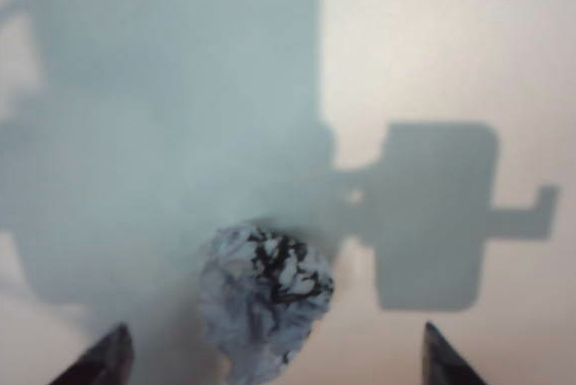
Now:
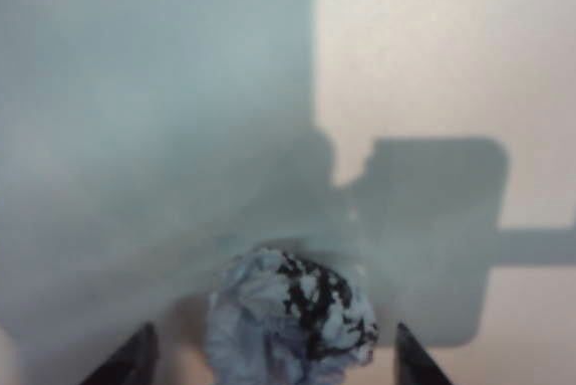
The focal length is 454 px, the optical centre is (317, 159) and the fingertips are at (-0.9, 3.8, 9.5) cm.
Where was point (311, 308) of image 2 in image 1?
[272, 262]
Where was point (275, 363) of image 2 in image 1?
[255, 317]
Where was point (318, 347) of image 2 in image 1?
[279, 293]
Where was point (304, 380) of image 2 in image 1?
[276, 328]
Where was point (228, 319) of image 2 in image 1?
[214, 282]
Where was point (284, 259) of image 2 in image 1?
[256, 231]
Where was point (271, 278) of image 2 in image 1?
[243, 244]
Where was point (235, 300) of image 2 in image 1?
[218, 265]
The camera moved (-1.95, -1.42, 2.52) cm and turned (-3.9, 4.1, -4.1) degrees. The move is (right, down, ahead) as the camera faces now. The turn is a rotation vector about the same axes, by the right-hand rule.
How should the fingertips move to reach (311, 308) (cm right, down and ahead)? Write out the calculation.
Match in image 1: (272, 262)
Lens distortion: small
Corrected for the turn = (272, 262) rotated by (3.9, -4.1, 4.1) degrees = (234, 226)
Shift in y = 226 - 308 = -82 px
Pixels from centre = 226 - 159 = 67 px
Depth = (focal length * move down - pixels from centre * move ahead) / shift = (454 * (-1.42) - 67 * 2.52) / (-82) = (-644.68 - 168.84) / (-82) = -813.52 / (-82) = 9.9 cm
Right of the camera = (x - centre x) * depth / focal length = (311 - 317) * 9.9 / 454 = -0.1 cm
Down from the camera = (y - centre y) * depth / focal length = (308 - 159) * 9.9 / 454 = 3.2 cm
From the fingertips = (right, down, depth) - fingertips = (-0.1, 3.2, 9.9) - (-0.9, 3.8, 9.5) = (0.8, -0.6, 0.4) cm
Between the fingers? maybe
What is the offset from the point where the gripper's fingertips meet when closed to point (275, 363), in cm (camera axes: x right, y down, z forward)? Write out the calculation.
Match in image 1: (255, 317)
Lens distortion: small
Corrected for the turn = (255, 317) rotated by (3.9, -4.1, 4.1) degrees = (213, 279)
Shift in y = 279 - 363 = -84 px
Pixels from centre = 279 - 159 = 120 px
Depth = (focal length * move down - pixels from centre * move ahead) / shift = (454 * (-1.42) - 120 * 2.52) / (-84) = (-644.68 - 302.4) / (-84) = -947.08 / (-84) = 11.3 cm
Right of the camera = (x - centre x) * depth / focal length = (275 - 317) * 11.3 / 454 = -1.0 cm
Down from the camera = (y - centre y) * depth / focal length = (363 - 159) * 11.3 / 454 = 5.1 cm
From the fingertips = (right, down, depth) - fingertips = (-1.0, 5.1, 11.3) - (-0.9, 3.8, 9.5) = (-0.1, 1.3, 1.8) cm
Between the fingers? no
